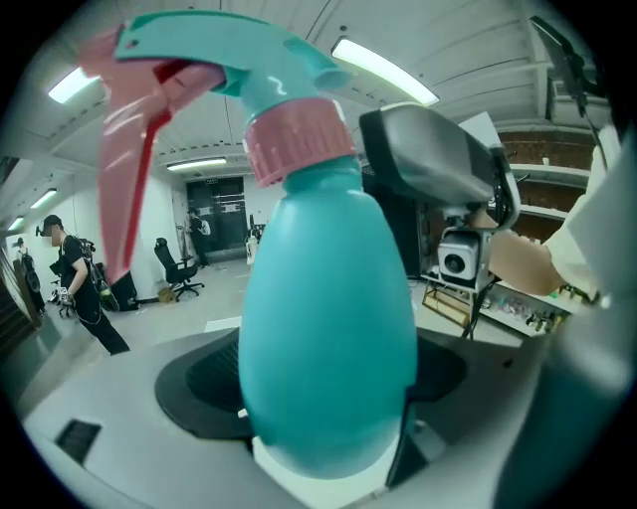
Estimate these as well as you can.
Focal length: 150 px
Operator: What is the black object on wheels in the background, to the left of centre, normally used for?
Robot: It is normally used for sitting, for example at a desk.
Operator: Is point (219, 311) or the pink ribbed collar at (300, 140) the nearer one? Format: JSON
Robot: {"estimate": "pink ribbed collar at (300, 140)"}
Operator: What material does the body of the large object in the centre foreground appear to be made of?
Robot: Translucent plastic
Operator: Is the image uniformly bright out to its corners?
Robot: No, the corners are dark, as is typical of a fisheye view.
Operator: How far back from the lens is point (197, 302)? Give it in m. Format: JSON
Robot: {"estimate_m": 2.17}
